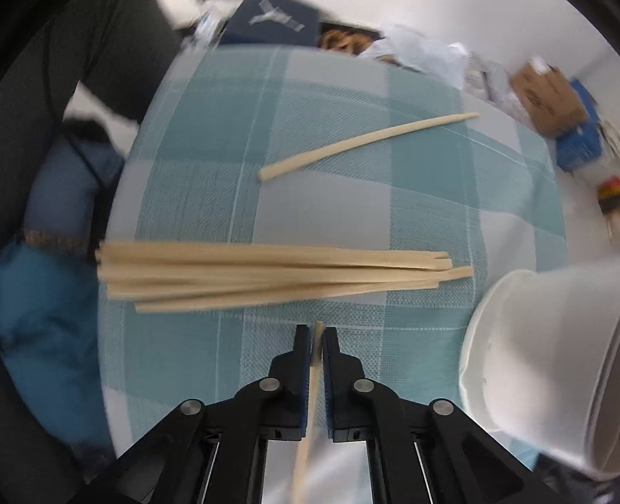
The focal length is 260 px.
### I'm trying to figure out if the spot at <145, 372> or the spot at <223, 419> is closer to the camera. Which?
The spot at <223, 419>

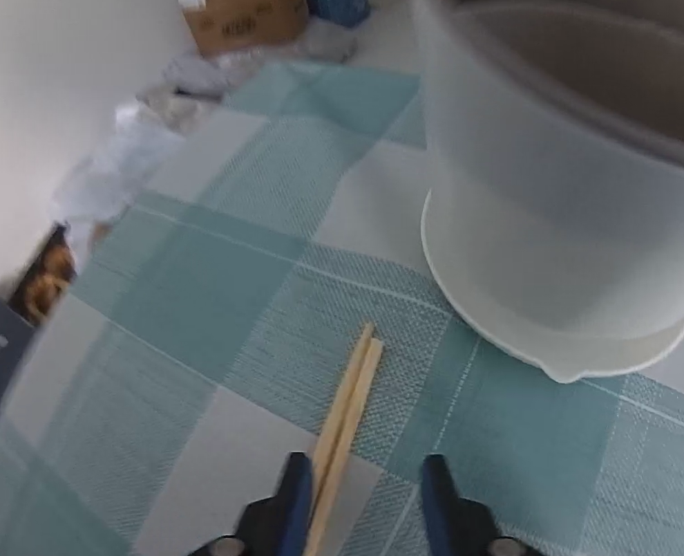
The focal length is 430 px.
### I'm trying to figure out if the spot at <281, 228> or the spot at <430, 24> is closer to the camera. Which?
The spot at <430, 24>

